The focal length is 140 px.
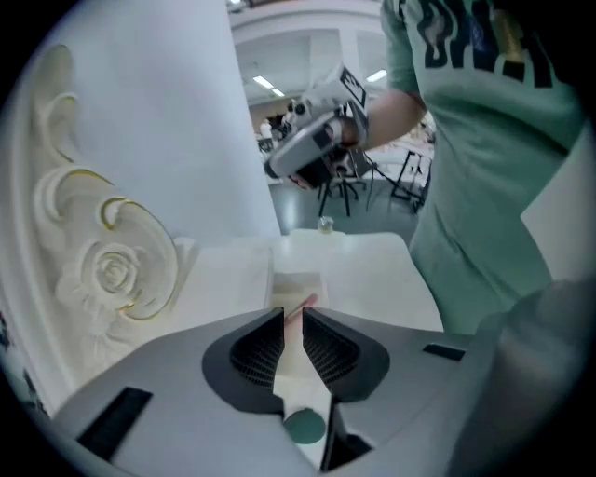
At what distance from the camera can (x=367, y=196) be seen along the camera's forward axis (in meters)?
2.199

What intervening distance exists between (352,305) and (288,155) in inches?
9.41

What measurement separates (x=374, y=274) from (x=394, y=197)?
2.543 m

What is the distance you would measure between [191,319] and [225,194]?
31.1cm

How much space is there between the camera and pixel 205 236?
0.870 ft

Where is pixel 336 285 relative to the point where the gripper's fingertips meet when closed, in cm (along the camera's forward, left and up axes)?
(13.8, -6.3, -3.4)

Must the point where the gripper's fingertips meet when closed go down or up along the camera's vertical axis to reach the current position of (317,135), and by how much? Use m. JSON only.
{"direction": "up", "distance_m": 0.162}

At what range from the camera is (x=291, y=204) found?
7.523 ft

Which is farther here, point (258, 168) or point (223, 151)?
point (258, 168)

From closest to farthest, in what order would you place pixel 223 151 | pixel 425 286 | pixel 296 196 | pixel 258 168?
pixel 425 286 → pixel 223 151 → pixel 258 168 → pixel 296 196

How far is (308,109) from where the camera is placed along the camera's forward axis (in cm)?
15.4

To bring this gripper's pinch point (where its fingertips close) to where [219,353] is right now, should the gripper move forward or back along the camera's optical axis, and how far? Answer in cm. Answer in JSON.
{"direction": "back", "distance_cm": 6.1}

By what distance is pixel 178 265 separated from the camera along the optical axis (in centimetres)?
15.7

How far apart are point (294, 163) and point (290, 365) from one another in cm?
26.6

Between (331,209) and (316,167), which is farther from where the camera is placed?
(331,209)

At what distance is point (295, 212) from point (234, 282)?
1.981 meters

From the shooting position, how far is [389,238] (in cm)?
31.0

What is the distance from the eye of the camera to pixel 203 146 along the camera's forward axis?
0.243 m

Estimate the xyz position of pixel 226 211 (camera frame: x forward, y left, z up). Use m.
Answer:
(0.354, 0.193, 0.075)

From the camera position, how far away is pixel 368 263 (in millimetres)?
272

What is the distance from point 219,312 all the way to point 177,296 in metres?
0.068

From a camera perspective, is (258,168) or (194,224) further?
(258,168)

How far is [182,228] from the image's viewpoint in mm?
205

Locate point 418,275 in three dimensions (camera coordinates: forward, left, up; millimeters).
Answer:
(230, -245, -75)

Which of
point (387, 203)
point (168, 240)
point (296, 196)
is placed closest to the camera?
point (168, 240)

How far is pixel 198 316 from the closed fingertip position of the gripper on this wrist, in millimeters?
147

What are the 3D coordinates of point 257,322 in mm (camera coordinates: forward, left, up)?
(81, 26, -55)
